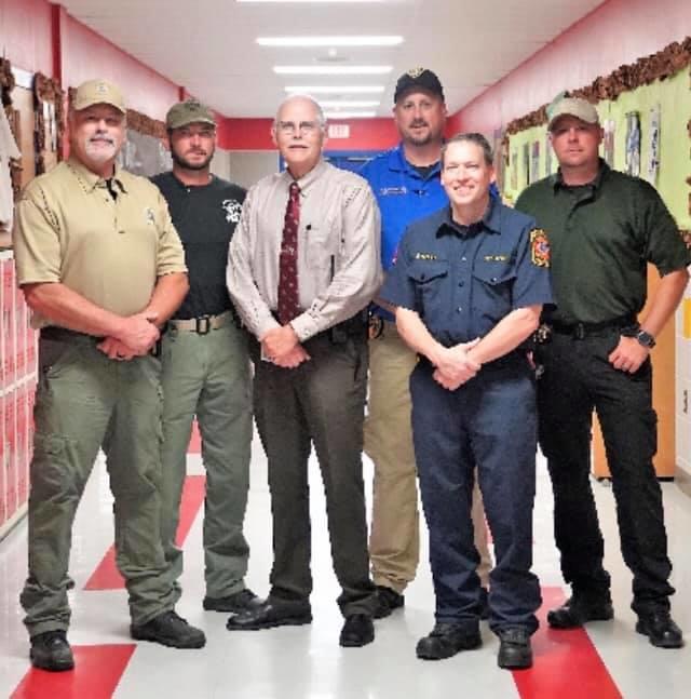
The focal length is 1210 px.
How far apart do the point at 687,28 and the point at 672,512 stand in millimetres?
2310

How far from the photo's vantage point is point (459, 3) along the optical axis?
830 centimetres

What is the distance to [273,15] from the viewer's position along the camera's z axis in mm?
8836

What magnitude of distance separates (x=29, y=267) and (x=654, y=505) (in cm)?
202

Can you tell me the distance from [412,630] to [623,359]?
1.10 meters

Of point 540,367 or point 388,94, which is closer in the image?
point 540,367

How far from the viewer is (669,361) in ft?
19.8

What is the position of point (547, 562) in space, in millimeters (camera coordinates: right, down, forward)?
(780, 820, 4672)

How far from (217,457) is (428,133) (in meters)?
1.28

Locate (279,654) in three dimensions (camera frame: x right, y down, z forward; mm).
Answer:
(-203, 929, 3697)

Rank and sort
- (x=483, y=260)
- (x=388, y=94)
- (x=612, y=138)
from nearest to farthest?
(x=483, y=260)
(x=612, y=138)
(x=388, y=94)

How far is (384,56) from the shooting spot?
1152 centimetres

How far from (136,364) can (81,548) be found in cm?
150

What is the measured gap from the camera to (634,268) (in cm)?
369

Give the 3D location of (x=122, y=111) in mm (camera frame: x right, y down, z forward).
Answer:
(-666, -709, 3619)

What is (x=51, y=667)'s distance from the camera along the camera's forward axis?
11.7ft

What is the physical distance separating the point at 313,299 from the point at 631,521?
3.96 ft

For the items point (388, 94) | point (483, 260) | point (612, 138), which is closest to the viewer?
point (483, 260)

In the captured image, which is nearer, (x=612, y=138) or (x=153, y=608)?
(x=153, y=608)

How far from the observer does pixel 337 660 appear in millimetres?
3641

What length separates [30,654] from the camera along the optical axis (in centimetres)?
367

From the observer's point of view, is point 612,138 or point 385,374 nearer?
point 385,374

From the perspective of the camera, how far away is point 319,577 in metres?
4.48
